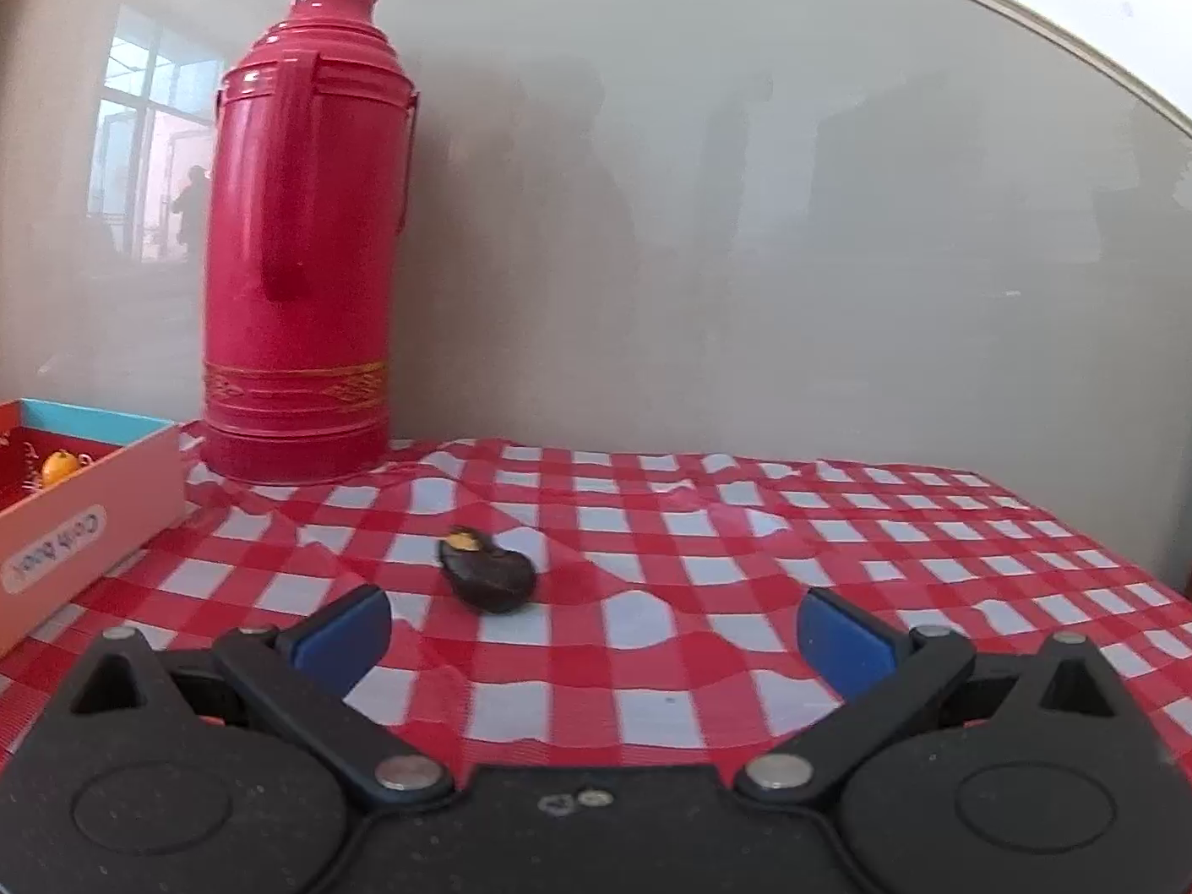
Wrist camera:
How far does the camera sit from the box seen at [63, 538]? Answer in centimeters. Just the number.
20.8
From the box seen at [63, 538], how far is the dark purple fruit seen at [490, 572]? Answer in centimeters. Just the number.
20.7
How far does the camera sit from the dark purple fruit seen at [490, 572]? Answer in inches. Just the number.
10.7
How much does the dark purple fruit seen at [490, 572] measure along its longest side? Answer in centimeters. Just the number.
4.8
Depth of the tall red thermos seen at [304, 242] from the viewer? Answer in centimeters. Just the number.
34.7
